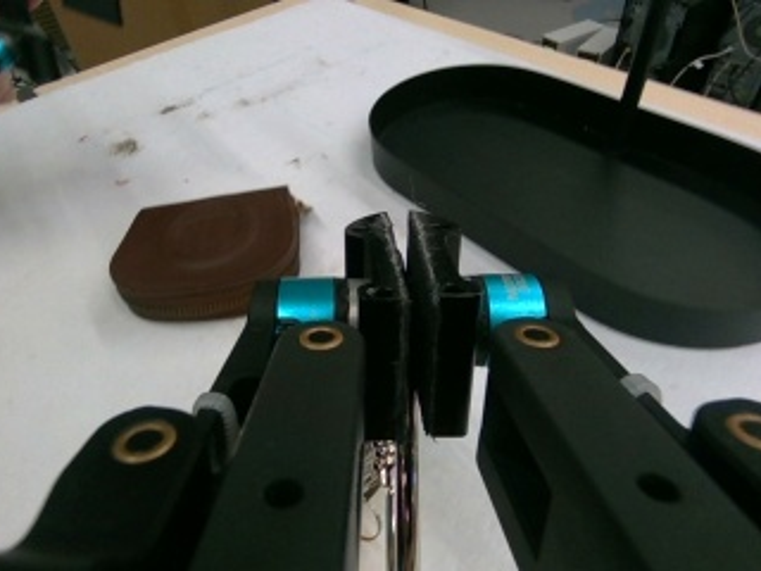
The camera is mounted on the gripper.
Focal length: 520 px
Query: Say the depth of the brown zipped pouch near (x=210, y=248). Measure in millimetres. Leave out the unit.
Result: 293
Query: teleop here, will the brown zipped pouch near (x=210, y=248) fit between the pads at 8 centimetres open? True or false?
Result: False
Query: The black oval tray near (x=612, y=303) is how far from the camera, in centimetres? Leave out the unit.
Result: 25.1
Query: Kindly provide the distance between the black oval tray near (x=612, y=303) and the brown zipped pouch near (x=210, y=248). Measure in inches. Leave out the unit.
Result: 8.4
